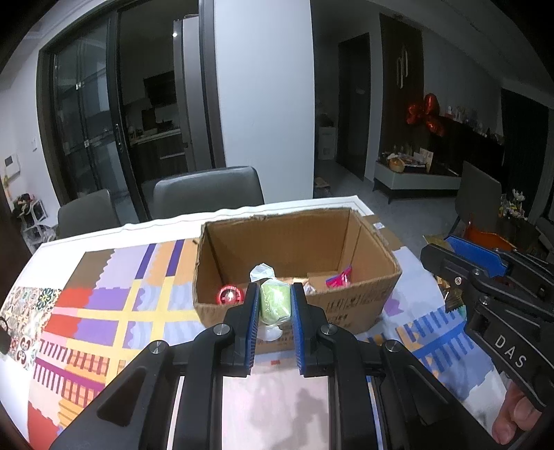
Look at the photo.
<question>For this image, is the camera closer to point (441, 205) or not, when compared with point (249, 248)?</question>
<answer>No.</answer>
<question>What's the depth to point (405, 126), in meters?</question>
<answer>It's roughly 1.94 m from the lens.</answer>
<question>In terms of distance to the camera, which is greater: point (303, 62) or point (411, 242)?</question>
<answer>Point (411, 242), by depth.</answer>
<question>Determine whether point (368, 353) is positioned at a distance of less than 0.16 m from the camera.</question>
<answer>Yes.</answer>
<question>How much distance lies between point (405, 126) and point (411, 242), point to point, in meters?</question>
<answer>About 1.46 m, straight-line.</answer>
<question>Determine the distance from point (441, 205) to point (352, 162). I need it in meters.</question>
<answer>~1.47 m</answer>
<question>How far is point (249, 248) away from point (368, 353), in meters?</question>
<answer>I'd say 0.28 m.</answer>
